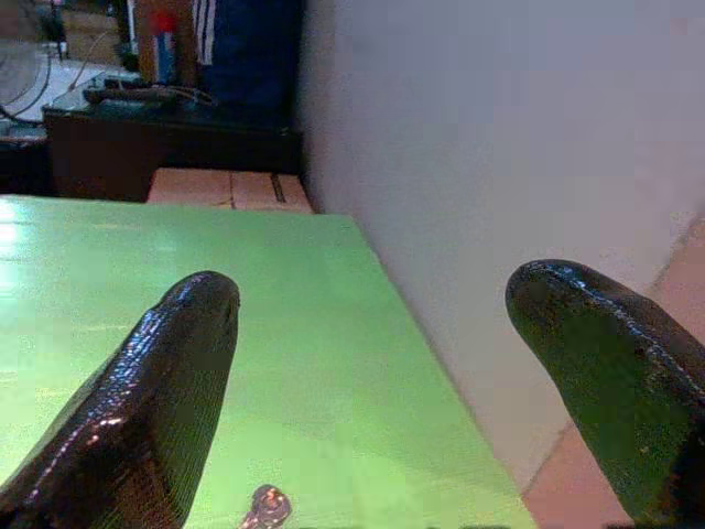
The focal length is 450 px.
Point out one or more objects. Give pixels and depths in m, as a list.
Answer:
- keys (267,507): 0.273 m

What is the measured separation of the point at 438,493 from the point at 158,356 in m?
0.294

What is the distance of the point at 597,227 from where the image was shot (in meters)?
0.242

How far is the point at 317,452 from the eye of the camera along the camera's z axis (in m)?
0.314

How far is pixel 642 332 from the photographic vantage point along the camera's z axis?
0.067m

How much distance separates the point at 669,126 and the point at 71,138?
1017 mm

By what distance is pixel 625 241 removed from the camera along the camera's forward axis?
0.225 meters

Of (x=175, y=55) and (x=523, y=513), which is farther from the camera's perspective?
(x=175, y=55)

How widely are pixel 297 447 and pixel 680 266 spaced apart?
0.832 ft

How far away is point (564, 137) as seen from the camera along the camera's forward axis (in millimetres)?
270

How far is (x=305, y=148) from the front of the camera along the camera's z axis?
1049mm

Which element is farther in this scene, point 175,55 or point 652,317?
point 175,55

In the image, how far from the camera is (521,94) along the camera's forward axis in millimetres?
311

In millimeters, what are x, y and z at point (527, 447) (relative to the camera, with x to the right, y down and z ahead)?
(115, 121, 288)

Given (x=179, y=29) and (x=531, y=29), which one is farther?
(x=179, y=29)

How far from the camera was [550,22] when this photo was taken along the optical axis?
0.940 feet

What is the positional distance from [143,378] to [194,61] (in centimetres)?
129.7

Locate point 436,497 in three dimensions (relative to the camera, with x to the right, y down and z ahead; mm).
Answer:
(59, 161, 303)
